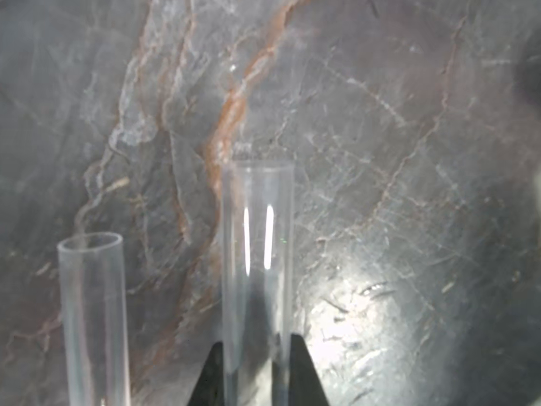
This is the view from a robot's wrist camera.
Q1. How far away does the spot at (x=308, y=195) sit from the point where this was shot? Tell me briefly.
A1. That's 9.8 cm.

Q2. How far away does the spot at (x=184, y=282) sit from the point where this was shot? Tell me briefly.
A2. Maybe 9.6 cm.

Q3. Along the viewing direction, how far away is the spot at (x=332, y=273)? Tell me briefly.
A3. I'd say 10.3 cm.

